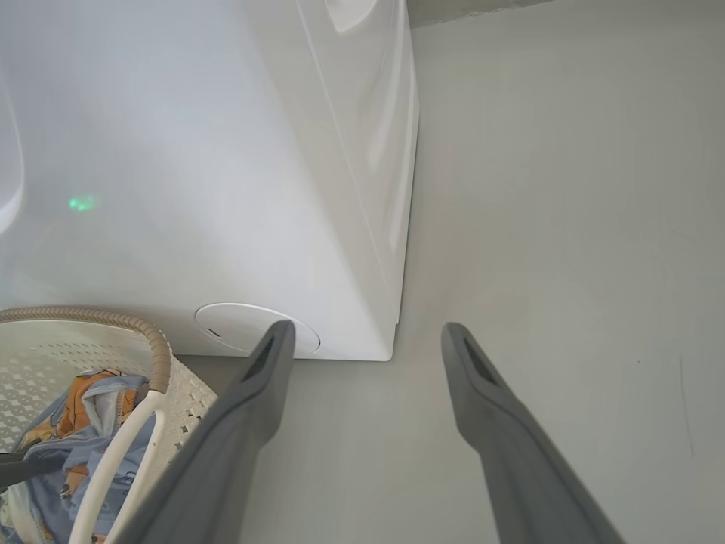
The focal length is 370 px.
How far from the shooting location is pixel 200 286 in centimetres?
25.6

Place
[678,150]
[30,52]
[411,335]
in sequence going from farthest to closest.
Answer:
[678,150]
[411,335]
[30,52]

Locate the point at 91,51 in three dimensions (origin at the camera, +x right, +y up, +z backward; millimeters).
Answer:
(-94, 77, -123)

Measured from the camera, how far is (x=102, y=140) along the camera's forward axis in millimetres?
156

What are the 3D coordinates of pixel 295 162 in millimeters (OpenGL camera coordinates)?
(-28, 46, -155)

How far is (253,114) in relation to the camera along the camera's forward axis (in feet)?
0.451

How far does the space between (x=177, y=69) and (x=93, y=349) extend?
0.325 meters

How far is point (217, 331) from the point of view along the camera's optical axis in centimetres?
31.7

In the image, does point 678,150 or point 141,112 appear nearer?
point 141,112

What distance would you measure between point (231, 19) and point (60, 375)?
0.439 m

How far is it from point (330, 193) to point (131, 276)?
16.7cm

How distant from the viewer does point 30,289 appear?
300 mm

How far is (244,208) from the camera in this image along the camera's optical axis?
18.2 cm

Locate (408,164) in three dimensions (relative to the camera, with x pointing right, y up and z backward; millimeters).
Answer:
(53, 124, -432)

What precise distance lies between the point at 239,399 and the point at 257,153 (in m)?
0.110

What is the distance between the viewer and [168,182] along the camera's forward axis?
0.174m

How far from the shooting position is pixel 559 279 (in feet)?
1.161

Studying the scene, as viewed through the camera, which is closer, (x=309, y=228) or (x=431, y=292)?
(x=309, y=228)

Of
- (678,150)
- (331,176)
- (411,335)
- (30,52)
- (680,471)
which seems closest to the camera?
(30,52)

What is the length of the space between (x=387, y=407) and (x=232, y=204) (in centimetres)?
22.5

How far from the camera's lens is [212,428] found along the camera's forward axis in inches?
2.65

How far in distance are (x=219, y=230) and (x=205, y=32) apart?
103 mm

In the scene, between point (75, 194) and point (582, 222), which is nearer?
point (75, 194)
